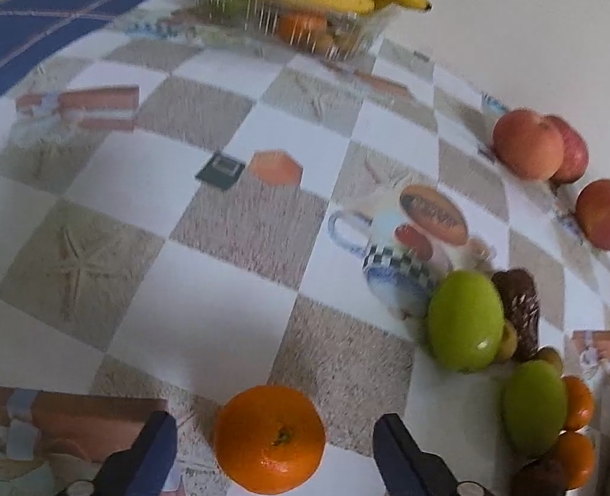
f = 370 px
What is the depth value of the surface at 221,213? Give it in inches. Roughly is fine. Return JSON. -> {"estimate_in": 7}
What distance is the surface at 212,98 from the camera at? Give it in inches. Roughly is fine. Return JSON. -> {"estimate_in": 9}
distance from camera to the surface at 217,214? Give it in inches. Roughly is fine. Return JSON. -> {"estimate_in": 7}
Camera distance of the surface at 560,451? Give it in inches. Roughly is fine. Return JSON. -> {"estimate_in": 6}
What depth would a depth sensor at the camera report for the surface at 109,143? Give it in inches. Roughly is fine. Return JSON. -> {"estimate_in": 7}
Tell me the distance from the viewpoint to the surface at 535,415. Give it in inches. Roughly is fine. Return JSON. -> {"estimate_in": 6}
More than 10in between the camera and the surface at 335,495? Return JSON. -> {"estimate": false}
